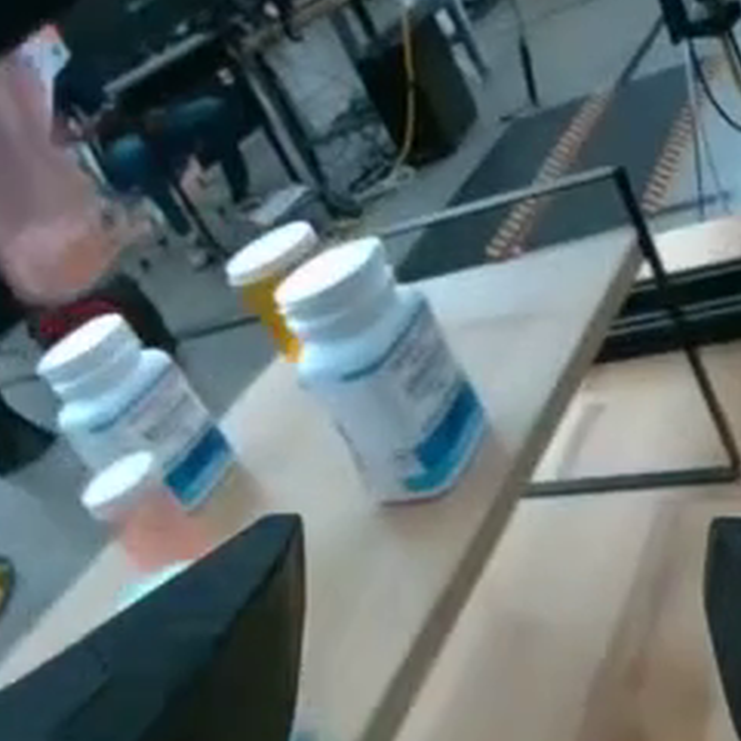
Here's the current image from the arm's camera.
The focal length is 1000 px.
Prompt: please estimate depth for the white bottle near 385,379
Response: Around 321 mm

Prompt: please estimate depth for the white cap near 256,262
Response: Around 455 mm

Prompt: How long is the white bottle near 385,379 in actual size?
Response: Around 89 mm

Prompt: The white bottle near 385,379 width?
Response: Around 46 mm

